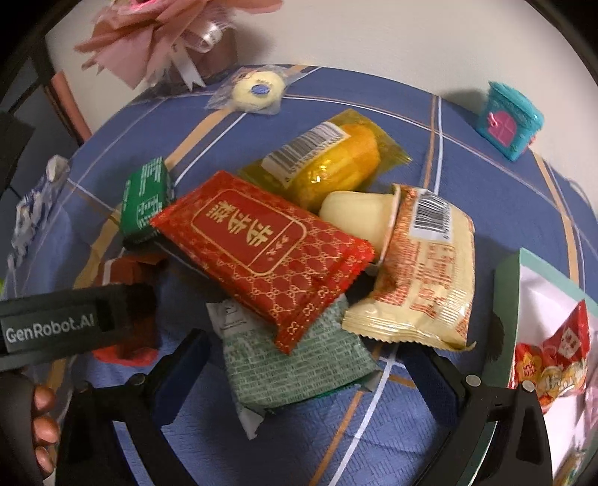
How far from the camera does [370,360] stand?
0.09m

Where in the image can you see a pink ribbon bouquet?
[157, 40]

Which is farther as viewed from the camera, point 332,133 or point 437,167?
point 437,167

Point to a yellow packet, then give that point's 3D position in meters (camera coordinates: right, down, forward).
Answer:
(332, 157), at (0.016, -0.058, 0.117)

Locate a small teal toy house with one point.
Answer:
(510, 119)

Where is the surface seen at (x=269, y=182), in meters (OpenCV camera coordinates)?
(-0.019, -0.046, 0.126)

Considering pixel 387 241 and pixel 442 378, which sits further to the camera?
pixel 387 241

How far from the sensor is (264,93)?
6.94 inches

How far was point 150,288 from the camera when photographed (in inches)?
4.28

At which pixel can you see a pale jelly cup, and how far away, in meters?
[355,215], 0.106 meters

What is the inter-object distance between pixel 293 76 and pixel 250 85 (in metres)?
0.05

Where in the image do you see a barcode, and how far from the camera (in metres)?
[431, 216], 0.101 metres

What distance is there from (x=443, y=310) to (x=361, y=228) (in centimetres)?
5.2

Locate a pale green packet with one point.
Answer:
(295, 359)

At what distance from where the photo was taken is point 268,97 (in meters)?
0.18

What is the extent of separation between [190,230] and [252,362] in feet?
0.24

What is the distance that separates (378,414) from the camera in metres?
0.09

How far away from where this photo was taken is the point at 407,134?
0.599ft

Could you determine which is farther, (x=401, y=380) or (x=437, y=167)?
(x=437, y=167)

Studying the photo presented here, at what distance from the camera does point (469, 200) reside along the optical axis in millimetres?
146

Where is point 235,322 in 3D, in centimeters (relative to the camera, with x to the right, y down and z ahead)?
(-2.8, 2.5, 9.1)

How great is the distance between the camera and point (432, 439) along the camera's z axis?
0.08m

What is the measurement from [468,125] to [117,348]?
16.30 inches
